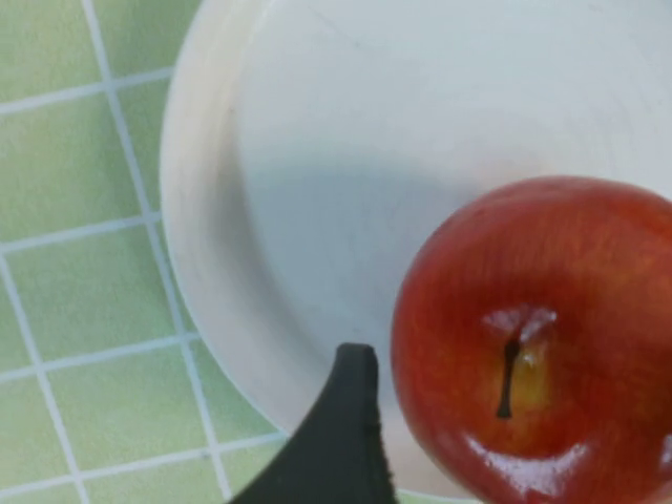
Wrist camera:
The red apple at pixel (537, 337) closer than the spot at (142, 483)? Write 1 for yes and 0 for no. 1
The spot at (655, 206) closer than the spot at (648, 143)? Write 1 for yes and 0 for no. 1
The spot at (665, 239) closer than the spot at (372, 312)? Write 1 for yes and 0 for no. 1
